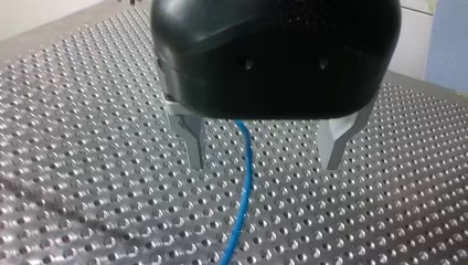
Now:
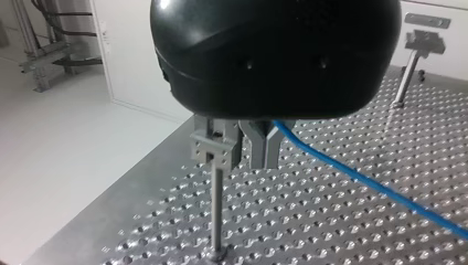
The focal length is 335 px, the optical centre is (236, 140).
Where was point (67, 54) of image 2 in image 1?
out of view
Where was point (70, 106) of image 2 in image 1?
out of view
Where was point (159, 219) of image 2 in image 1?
out of view
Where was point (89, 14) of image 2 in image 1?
out of view
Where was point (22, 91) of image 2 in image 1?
out of view
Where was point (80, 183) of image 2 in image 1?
out of view
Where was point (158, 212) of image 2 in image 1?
out of view
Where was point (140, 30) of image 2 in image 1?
out of view
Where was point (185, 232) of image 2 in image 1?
out of view
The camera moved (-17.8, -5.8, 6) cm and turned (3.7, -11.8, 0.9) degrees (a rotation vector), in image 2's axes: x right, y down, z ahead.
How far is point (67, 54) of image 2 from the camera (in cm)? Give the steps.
In image 1: out of view, so can't triangulate
Depth by eye ~ 192.8 cm
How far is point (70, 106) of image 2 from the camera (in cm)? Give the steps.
In image 1: out of view, so can't triangulate
Depth by eye ~ 175.3 cm
